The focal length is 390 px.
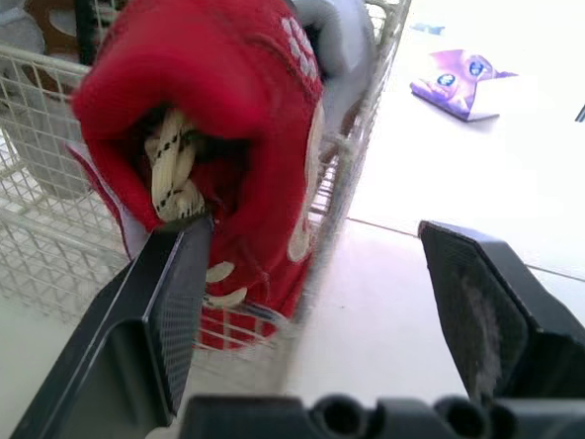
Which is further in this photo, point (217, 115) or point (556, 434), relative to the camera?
point (217, 115)

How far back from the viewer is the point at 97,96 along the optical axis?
0.265ft

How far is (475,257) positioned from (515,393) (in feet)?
0.08

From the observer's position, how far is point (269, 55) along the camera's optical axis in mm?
89

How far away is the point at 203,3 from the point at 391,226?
0.29 meters

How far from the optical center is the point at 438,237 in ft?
0.32

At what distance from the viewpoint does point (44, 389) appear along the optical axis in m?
0.05

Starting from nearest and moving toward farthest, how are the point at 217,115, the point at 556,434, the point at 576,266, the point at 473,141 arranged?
the point at 556,434
the point at 217,115
the point at 576,266
the point at 473,141

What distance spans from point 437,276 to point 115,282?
0.07m

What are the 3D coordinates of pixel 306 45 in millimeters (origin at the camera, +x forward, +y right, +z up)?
(103, 4, 46)

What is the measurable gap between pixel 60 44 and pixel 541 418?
0.810 ft

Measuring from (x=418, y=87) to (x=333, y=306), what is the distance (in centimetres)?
42.3

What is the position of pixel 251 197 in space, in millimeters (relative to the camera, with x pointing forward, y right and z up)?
(100, -11, 6)

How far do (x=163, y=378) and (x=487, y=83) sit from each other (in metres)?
0.56

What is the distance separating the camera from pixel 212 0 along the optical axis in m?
0.09

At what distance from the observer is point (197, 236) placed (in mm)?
88

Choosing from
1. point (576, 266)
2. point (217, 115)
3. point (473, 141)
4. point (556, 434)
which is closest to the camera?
point (556, 434)

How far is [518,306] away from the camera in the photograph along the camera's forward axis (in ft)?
0.21

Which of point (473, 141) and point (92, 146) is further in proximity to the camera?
point (473, 141)

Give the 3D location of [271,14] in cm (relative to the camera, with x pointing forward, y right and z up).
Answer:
(9.2, -0.5, 4.9)

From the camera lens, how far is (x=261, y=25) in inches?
3.48

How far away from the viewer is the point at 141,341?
60mm

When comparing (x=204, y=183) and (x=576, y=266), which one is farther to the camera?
(x=576, y=266)
